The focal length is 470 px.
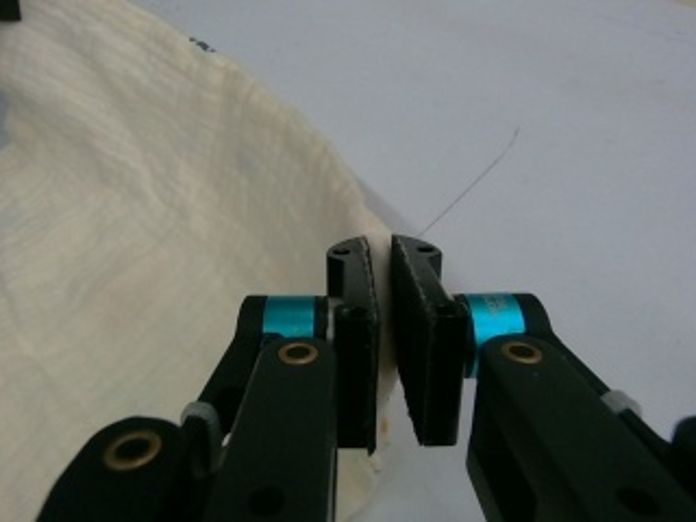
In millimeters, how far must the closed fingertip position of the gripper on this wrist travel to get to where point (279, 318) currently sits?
34

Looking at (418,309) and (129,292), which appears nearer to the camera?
(418,309)

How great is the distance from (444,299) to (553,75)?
0.18 meters

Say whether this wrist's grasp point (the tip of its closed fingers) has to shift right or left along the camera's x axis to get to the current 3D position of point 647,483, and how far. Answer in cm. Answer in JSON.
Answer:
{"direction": "right", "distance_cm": 2.6}

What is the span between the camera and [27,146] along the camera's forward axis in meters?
0.27

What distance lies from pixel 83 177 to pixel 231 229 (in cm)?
10.5

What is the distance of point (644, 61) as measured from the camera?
215 millimetres

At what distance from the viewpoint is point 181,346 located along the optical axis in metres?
0.18

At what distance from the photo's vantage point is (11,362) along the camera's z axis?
0.20 metres

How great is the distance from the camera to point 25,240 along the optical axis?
23.4 centimetres

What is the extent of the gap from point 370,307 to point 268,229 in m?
0.12

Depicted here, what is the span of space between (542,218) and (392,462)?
0.10 m

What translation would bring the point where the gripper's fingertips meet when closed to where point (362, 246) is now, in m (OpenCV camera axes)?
(-0.001, -0.010, -0.005)

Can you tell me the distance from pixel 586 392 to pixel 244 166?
16.2cm

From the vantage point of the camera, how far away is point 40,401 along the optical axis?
182 millimetres

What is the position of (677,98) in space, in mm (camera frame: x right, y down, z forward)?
(137, -67, 200)

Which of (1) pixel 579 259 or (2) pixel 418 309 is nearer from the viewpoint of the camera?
(2) pixel 418 309

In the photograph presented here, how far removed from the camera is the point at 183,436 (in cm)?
5.6

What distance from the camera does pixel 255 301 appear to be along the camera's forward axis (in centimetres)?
8.6

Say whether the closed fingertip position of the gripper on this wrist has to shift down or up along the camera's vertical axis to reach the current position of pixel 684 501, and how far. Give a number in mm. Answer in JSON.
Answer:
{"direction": "down", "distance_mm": 17}

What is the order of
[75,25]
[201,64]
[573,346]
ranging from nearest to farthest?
[573,346]
[201,64]
[75,25]

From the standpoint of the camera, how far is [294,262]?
0.18 m

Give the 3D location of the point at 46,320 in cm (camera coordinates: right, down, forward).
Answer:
(-13.3, 2.7, 20.3)

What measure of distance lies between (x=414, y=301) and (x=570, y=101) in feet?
0.55

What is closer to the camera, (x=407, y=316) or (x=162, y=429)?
(x=162, y=429)

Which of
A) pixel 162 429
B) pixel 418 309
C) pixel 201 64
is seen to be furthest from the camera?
pixel 201 64

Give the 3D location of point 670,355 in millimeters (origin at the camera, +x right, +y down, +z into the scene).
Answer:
(99, 29, 149)
